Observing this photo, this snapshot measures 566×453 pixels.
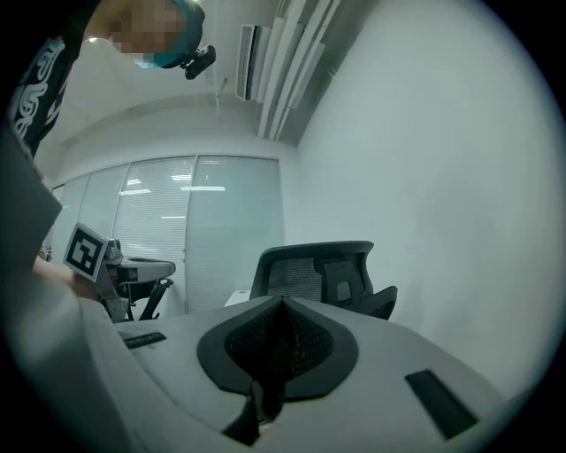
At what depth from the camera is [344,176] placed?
36.17 inches

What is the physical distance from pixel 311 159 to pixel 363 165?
0.791 m

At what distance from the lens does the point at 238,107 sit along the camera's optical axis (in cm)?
173.7

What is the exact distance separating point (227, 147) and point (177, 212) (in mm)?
1059

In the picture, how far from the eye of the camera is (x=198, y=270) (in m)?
1.219

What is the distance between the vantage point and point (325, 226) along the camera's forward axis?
3.889 ft

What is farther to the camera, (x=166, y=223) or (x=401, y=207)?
(x=166, y=223)

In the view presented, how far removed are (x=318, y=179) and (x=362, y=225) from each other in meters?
0.698

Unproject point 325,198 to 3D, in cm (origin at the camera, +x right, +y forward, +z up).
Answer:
(38.6, 118.2, 25.8)

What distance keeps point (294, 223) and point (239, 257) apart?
28.77 inches

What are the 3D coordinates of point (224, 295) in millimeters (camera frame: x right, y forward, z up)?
(-607, 1232, -717)

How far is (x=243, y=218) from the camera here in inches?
57.25

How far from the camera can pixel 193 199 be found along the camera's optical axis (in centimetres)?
134.4

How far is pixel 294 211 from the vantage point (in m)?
1.617

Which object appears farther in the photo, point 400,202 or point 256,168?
point 256,168

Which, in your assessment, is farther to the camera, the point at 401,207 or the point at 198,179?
the point at 198,179

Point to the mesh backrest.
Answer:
[312,271]

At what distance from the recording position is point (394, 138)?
499 mm
